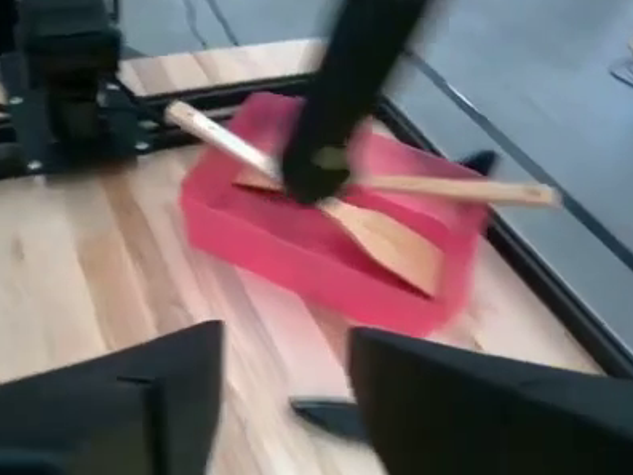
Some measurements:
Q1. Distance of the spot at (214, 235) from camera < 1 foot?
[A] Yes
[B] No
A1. [B] No

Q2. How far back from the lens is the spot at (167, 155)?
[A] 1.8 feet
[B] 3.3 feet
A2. [A] 1.8 feet

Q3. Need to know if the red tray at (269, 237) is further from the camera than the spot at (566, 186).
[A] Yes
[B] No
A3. [B] No

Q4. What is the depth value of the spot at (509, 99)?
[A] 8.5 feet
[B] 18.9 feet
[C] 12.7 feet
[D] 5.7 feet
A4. [A] 8.5 feet

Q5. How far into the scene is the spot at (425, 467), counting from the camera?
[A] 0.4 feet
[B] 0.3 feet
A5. [B] 0.3 feet

